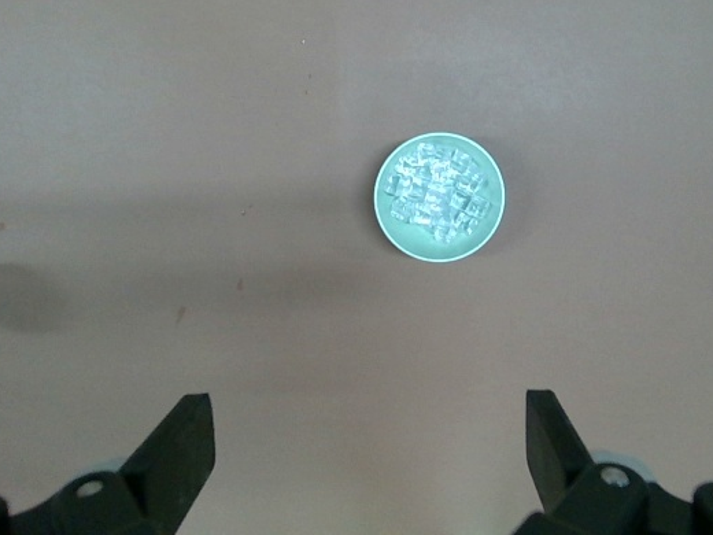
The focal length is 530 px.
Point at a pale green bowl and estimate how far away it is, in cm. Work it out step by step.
Location: (412, 239)
Edges: (375, 196), (505, 196)
Span in the image = 505 - 375 = 130 px
True span ≈ 13.5 cm
Depth = focal length × true span / span in the image = 530 × 13.5 / 130 = 55.0 cm
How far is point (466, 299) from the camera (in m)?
0.615
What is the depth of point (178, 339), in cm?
62.5
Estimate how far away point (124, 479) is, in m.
0.110
